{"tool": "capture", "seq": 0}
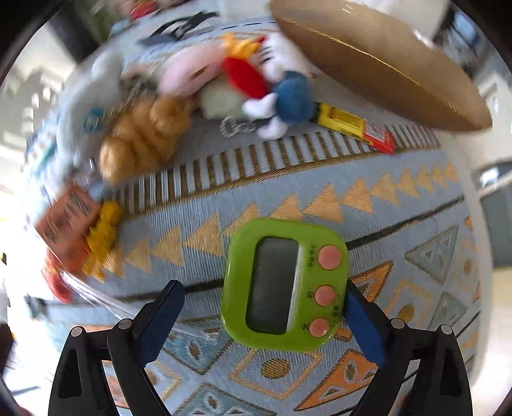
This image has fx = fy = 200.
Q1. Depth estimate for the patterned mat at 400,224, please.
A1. ~11.7 cm

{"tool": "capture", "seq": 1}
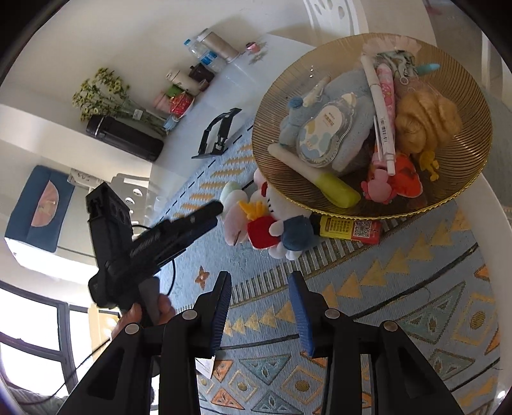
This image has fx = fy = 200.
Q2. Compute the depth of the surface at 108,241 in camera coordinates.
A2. ~16.2 cm

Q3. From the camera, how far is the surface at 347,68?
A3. ~17.6 cm

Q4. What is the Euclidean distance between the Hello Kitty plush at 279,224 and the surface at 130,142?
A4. ~81.4 cm

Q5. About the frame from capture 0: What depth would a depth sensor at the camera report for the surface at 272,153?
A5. ~13.2 cm

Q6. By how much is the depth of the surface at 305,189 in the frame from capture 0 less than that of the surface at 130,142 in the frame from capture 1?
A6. 53.2 cm

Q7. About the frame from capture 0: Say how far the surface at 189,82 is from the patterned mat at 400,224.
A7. ~17.3 cm

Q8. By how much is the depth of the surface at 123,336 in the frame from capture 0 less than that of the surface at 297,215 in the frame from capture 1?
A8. 13.5 cm

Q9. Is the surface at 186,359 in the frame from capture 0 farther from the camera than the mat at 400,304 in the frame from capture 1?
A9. no

